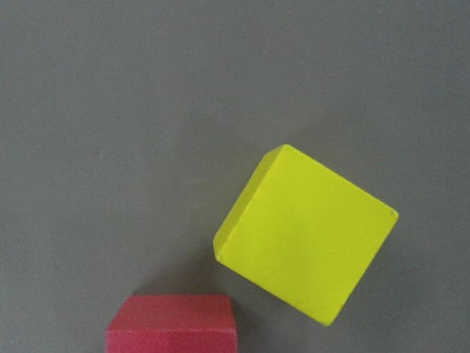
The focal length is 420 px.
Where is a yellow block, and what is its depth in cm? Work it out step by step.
Position in the image: (303, 233)
Edges: (267, 290), (338, 175)
Size in pixels = sqrt((338 - 267)^2 + (290 - 175)^2) = 135 px
Real size ≈ 4.9 cm
Depth = focal length * real size / size in pixels = 420 * 4.9 / 135 = 15.2 cm
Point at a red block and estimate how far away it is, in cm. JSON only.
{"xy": [170, 344], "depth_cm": 15.5}
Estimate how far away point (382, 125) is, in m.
0.201
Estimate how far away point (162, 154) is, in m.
0.202
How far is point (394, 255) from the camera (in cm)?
20.5
